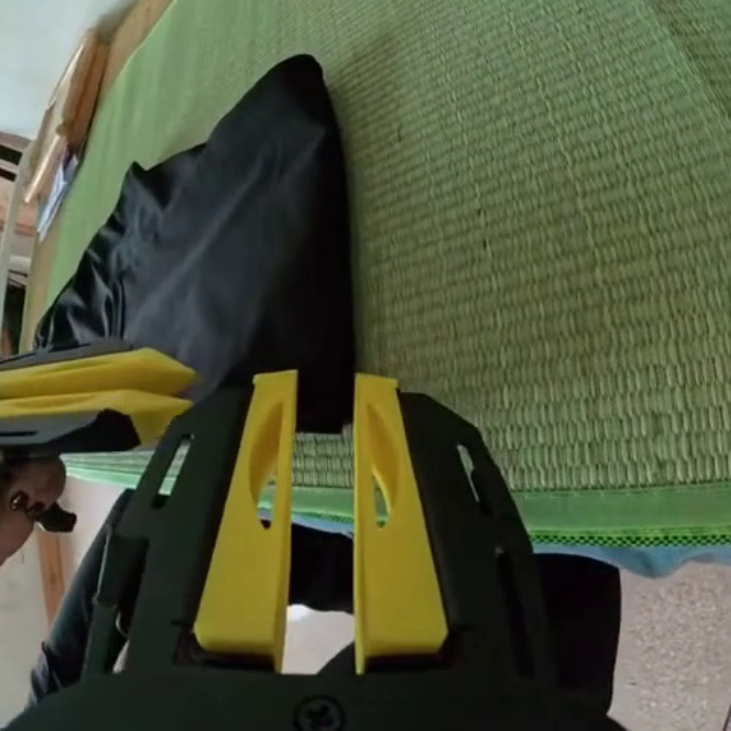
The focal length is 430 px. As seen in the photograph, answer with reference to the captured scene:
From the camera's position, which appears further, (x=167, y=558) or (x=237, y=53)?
(x=237, y=53)

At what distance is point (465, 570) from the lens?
2.72 inches

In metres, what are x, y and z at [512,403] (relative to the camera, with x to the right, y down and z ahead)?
(0.061, 0.015, 0.173)

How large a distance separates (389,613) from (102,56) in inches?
47.34

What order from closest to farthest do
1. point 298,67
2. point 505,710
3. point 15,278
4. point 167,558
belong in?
point 505,710 → point 167,558 → point 298,67 → point 15,278

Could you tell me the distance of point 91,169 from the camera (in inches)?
26.70

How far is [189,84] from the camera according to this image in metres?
0.441

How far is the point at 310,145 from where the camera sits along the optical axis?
0.771 feet

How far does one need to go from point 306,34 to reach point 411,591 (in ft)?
1.304

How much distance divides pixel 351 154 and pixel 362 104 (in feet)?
0.123

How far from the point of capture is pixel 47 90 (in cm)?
88.5

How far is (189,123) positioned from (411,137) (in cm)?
33.8

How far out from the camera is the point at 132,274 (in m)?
0.409

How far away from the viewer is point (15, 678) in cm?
192.2

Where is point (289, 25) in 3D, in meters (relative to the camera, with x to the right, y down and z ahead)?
(-0.061, -0.311, 0.318)

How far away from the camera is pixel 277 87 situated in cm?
25.4

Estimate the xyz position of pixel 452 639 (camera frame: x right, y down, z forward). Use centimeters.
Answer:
(1.5, 4.3, 6.0)

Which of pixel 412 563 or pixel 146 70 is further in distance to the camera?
pixel 146 70

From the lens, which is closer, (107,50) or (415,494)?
(415,494)

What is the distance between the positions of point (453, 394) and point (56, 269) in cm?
90.9

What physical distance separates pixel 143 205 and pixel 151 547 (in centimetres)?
45.1

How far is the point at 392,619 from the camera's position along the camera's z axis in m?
0.061

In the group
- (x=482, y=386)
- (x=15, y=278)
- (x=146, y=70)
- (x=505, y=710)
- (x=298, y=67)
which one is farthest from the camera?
(x=15, y=278)
